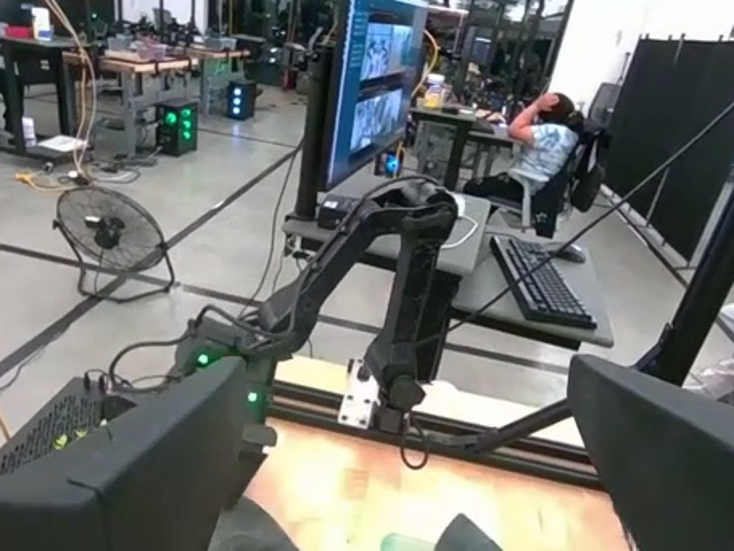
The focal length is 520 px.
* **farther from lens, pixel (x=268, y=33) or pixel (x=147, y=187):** pixel (x=268, y=33)
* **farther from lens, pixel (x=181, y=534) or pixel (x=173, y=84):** pixel (x=173, y=84)
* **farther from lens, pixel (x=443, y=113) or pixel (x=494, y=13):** pixel (x=494, y=13)
